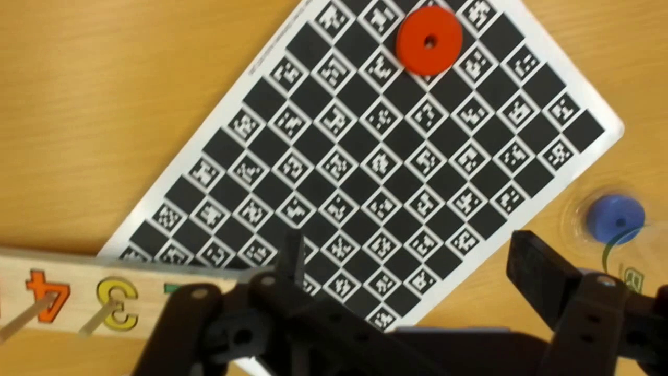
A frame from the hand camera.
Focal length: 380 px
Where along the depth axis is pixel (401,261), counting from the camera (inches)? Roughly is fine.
The depth is 10in.

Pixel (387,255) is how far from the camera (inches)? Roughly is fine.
Its depth is about 10in.

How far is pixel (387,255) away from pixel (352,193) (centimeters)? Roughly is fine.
Best guess: 5cm.

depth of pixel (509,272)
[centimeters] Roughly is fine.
Close to 16cm.

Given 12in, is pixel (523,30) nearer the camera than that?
yes

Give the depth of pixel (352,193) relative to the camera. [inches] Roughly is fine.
The depth is 10in.

